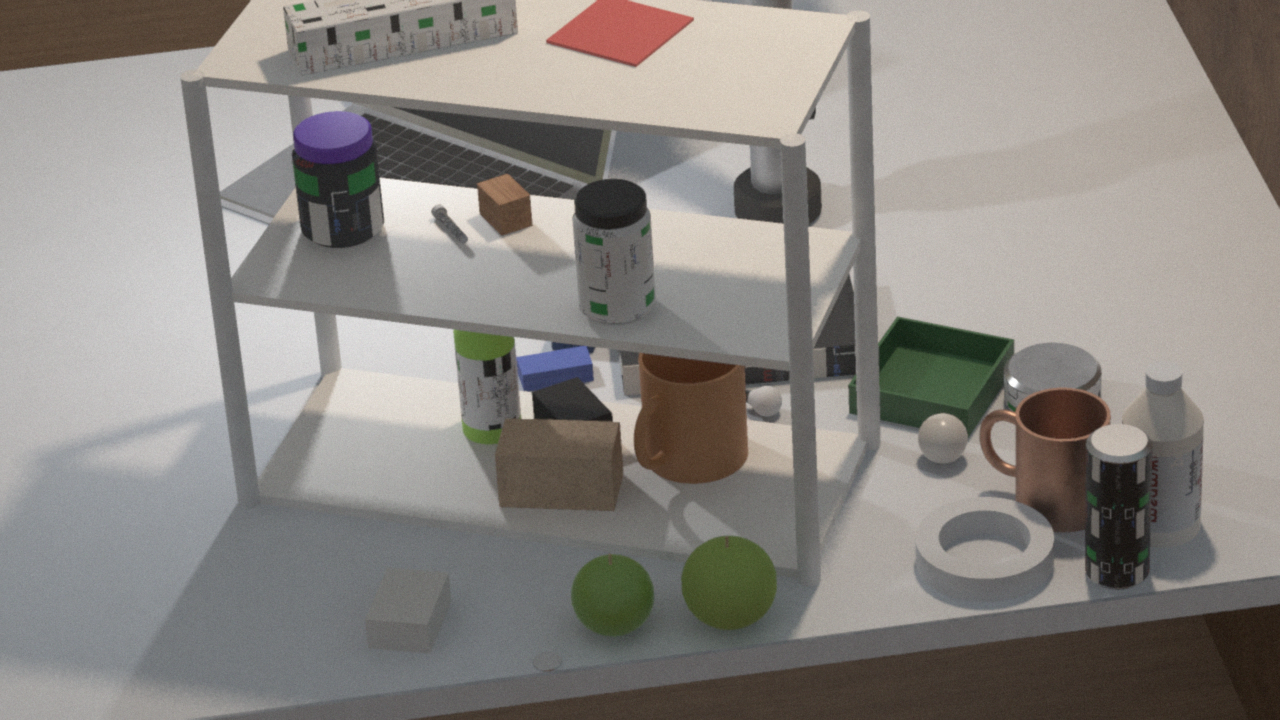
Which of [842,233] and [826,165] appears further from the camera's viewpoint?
[826,165]

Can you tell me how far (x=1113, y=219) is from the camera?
3.716 metres

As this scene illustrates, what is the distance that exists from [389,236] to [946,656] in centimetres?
110.4

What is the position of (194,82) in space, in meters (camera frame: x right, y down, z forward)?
(-0.357, -0.222, 3.169)

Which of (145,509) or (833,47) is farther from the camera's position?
(145,509)

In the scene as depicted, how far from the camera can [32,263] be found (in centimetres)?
375.5

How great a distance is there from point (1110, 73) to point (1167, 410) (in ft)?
2.604

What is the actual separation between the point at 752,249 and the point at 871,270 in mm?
105

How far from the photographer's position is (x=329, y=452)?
3.449 metres

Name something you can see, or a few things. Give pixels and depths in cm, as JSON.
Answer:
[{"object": "box", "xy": [388, 28], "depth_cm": 316.6}, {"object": "bottle", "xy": [1171, 453], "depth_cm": 323.0}]

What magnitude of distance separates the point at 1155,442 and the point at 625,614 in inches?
17.93

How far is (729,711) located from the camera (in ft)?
13.638

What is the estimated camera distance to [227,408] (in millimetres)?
3346

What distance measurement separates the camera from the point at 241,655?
10.592 ft

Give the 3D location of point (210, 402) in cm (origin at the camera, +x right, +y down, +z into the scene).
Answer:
(-38.5, 3.8, 354.1)

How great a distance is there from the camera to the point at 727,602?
317.9 centimetres

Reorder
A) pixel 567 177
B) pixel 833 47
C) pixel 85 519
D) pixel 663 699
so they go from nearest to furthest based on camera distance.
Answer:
pixel 833 47, pixel 85 519, pixel 567 177, pixel 663 699

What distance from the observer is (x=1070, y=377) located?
135.33 inches
